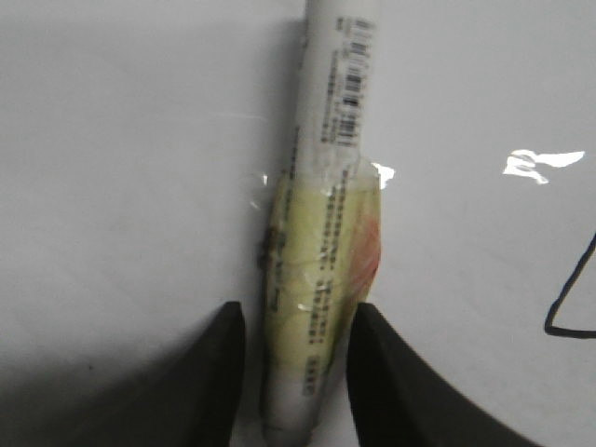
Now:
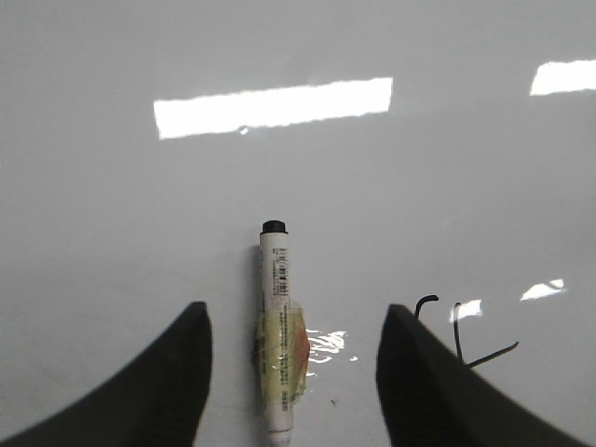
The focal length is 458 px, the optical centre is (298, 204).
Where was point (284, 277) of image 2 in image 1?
[355, 99]
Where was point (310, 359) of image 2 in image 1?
[378, 279]
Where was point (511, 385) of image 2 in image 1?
out of view
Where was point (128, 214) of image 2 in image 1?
out of view
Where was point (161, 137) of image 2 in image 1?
out of view
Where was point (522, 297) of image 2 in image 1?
out of view
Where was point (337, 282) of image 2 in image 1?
[469, 131]
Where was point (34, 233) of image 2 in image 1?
out of view
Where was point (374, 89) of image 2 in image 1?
out of view
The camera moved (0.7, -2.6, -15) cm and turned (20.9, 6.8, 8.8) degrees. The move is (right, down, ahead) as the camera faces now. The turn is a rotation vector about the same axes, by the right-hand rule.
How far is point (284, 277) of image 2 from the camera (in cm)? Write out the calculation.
Match in image 1: (355, 99)
Lens distortion: small
Without the rotation = (355, 99) rotated by (-20.9, -6.8, -8.8) degrees = (296, 265)
Disparity in x = 296 − 284 = 12 px
Pixels from centre = 296 − 298 = -2 px
Depth = (focal length × move right − pixels from centre × move ahead) / disparity = (458 × 0.7 − (-2) × (-15)) / 12 = (320.6 − 30) / 12 = 290.6 / 12 = 24.2 cm
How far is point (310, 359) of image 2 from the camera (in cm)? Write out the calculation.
Match in image 1: (378, 279)
Lens distortion: small
Without the rotation = (378, 279) rotated by (-20.9, -6.8, -8.8) degrees = (355, 456)
Disparity in y = 456 − 359 = 97 px
Pixels from centre = 456 − 204 = 252 px
Depth = (focal length × move down − pixels from centre × move ahead) / disparity = (458 × (-2.6) − 252 × (-15)) / 97 = (-1190.8 − (-3780)) / 97 = 2589.2 / 97 = 26.7 cm
